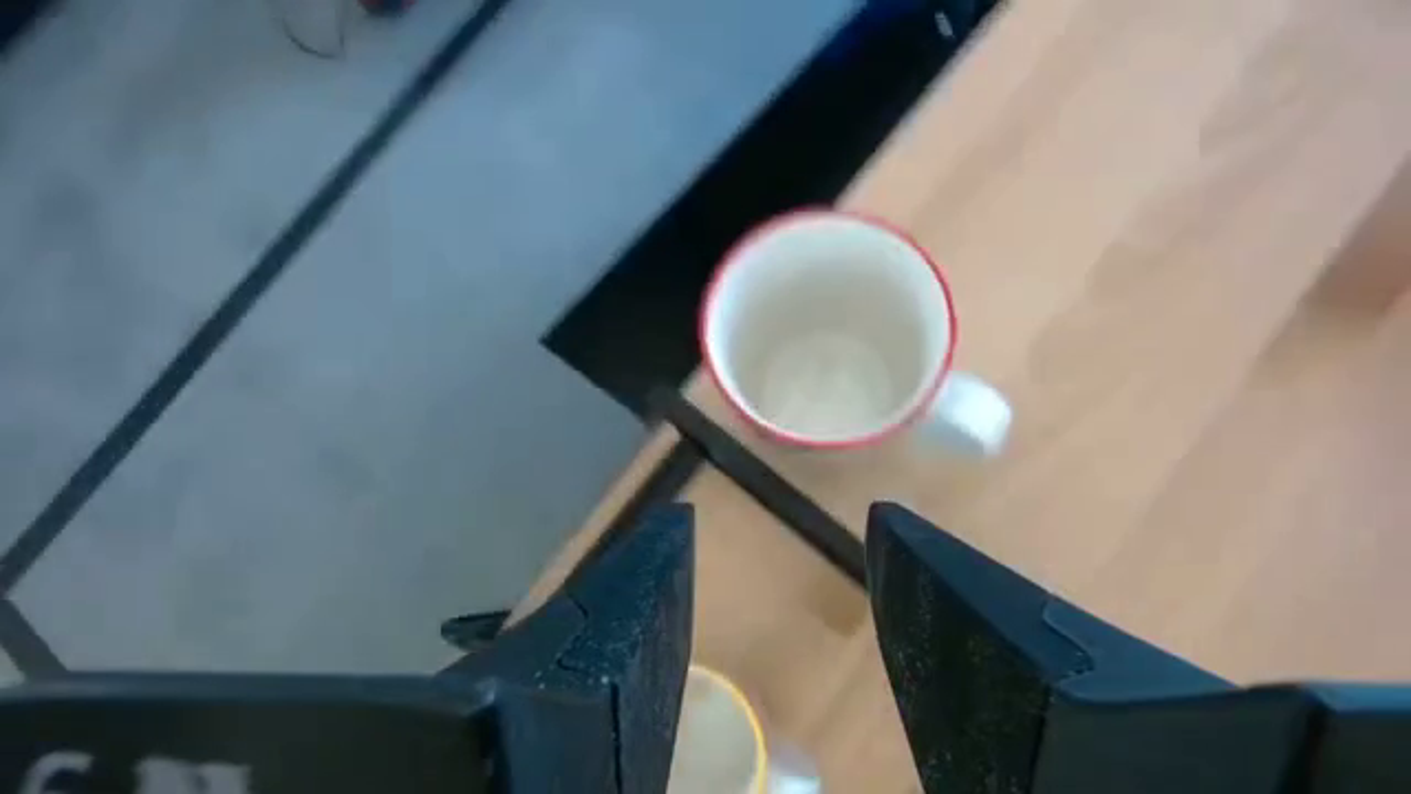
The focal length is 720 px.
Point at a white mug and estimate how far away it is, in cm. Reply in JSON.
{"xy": [830, 307], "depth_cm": 25.7}
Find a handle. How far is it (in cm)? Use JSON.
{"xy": [973, 415], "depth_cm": 24.3}
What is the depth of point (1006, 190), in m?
0.35
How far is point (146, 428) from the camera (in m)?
1.49
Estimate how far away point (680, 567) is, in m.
0.09
